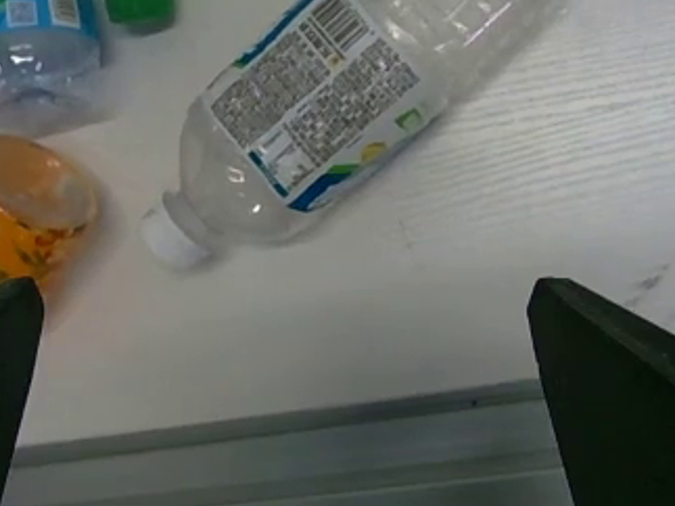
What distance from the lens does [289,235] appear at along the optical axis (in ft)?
1.17

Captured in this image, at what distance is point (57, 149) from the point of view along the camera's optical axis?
15.28 inches

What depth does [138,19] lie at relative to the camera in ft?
1.16

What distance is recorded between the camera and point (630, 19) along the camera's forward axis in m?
0.33

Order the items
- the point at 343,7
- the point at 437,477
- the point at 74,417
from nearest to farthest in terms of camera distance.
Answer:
1. the point at 343,7
2. the point at 437,477
3. the point at 74,417

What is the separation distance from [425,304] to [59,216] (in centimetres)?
15.8

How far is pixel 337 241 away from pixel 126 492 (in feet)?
0.51

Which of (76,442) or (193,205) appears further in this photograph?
(76,442)

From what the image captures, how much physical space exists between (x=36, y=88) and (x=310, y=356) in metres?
0.17

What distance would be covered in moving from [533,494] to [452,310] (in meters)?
0.08

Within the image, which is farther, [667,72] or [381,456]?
[381,456]

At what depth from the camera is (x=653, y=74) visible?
32.9cm

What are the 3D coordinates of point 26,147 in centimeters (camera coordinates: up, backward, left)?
(4.7, -35.6, 13.9)

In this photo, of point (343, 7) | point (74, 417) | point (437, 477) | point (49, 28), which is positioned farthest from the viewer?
point (74, 417)

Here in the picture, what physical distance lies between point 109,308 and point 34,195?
0.239ft

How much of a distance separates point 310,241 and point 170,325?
0.08m

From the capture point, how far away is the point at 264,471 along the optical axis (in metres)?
0.38

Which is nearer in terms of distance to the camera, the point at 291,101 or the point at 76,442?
the point at 291,101

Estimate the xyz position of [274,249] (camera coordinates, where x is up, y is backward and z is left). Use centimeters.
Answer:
(0.2, -36.8, 2.8)

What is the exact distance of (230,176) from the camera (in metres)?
0.31

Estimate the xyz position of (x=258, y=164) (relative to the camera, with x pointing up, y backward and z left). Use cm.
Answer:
(3.4, -30.7, 3.0)

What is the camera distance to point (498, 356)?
0.35m

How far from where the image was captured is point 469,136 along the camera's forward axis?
1.136 feet
